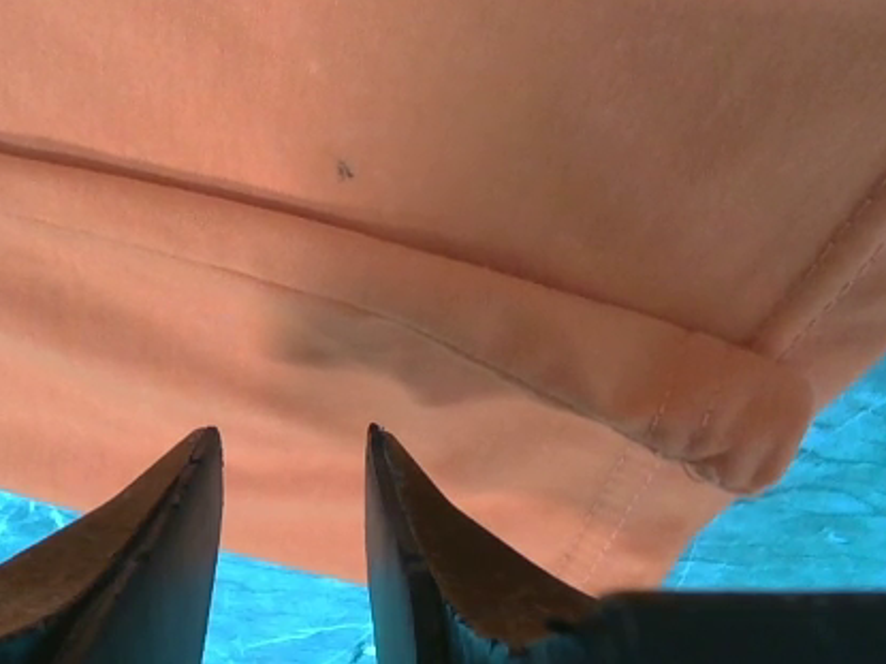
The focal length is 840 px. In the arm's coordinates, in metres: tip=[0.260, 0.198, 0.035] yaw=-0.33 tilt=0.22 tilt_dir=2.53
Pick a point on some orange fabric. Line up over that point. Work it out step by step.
Orange fabric: at (551, 156)
Spot straight below the gripper: (317, 357)
Error right in the image ≈ 0.035 m
Error up in the image ≈ 0.051 m
Image right, in the arm's axes = (cos(yaw), sin(yaw)) = (cos(-0.33), sin(-0.33)) = (0.946, -0.324)
Image up, in the arm's axes = (-sin(yaw), cos(yaw)) = (0.324, 0.946)
Move = error right × image right + error up × image up = 0.035 × (0.946, -0.324) + 0.051 × (0.324, 0.946) = (0.050, 0.037) m
Target = tip + move = (0.260, 0.198) + (0.050, 0.037) = (0.310, 0.235) m
Length of the move = √(0.050² + 0.037²) = 0.062 m
Lined up already (within 0.02 m)? 0.062 ≥ 0.02, so no
